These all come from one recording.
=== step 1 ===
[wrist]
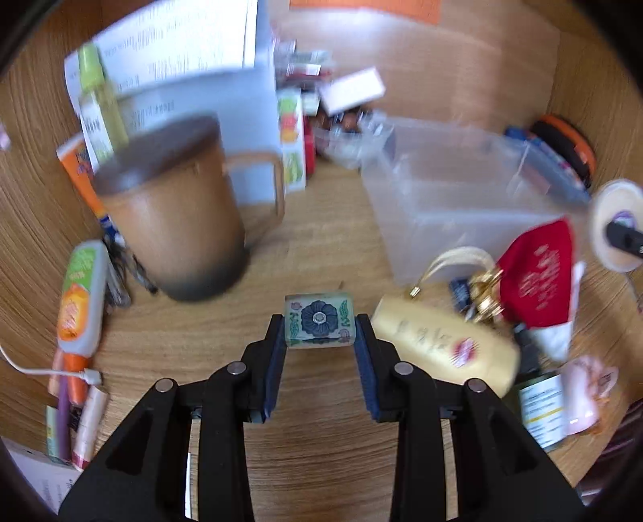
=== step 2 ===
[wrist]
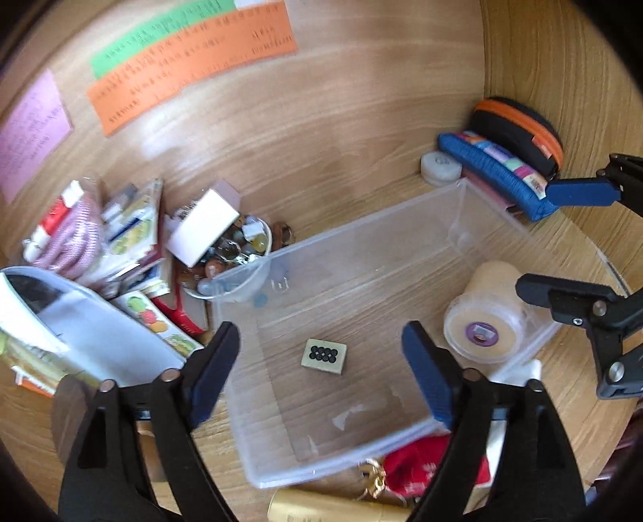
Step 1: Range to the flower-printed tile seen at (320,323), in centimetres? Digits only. 11.4
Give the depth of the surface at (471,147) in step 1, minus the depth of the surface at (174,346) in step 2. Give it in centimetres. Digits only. 3.5
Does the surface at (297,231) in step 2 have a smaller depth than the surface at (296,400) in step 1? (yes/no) No.
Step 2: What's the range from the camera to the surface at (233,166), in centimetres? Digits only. 24.3
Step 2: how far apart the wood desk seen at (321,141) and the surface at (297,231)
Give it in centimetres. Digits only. 12.0
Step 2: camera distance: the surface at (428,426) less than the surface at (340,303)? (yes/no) Yes.
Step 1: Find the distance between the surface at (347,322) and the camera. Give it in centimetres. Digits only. 11.3
